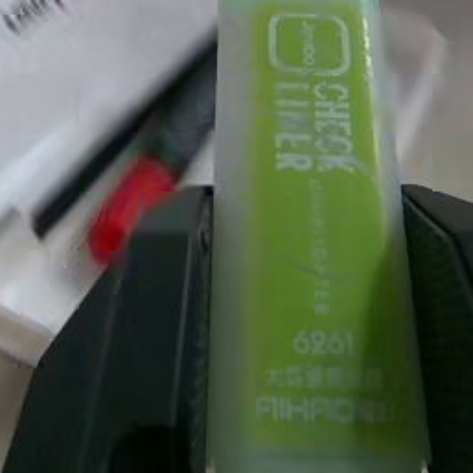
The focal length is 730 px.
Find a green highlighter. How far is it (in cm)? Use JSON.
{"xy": [319, 437], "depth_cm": 7.6}
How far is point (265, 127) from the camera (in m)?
0.093
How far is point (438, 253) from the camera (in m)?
0.077
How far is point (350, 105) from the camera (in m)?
0.096
